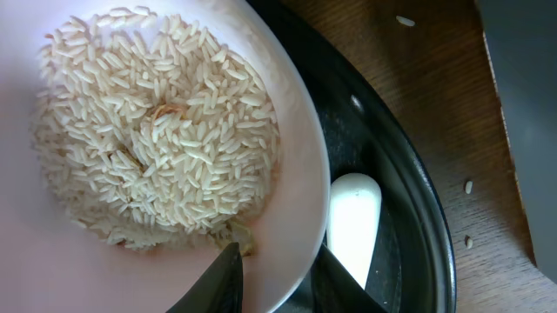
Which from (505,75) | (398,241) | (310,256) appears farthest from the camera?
(398,241)

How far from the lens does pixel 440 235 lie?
111 millimetres

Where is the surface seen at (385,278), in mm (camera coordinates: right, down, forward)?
(50, 58, 134)

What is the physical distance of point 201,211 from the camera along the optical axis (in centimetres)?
10.1

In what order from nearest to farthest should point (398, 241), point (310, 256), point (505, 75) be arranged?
point (310, 256)
point (505, 75)
point (398, 241)

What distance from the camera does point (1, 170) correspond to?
94mm

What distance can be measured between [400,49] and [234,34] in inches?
2.35

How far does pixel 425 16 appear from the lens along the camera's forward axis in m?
0.096

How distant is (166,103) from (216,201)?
3.7cm

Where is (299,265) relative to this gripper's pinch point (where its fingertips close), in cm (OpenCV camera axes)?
(0.7, -0.2, -1.4)

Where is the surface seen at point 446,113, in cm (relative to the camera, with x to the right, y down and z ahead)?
(6.5, -1.7, 10.9)

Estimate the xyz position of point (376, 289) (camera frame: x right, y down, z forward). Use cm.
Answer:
(4.7, 6.4, 13.7)

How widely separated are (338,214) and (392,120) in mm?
42

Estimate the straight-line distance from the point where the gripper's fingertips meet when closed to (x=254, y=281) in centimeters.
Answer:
1.0

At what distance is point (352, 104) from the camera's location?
0.096 meters

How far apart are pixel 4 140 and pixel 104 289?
61 mm

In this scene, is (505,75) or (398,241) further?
(398,241)

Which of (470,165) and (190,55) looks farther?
(470,165)

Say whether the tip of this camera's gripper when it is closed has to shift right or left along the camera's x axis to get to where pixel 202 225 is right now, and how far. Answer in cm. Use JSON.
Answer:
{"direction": "left", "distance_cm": 2.8}

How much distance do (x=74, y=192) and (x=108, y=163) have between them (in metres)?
0.020

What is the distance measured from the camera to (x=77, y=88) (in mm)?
91

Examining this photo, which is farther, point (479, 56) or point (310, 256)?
point (479, 56)

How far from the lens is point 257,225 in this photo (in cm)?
10.3

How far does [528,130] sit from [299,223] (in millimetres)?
95

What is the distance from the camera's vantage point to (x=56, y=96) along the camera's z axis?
93 millimetres

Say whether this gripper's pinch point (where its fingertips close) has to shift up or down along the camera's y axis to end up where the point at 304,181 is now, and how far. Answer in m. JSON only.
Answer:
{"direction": "up", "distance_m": 0.026}

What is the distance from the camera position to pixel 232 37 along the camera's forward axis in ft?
0.271
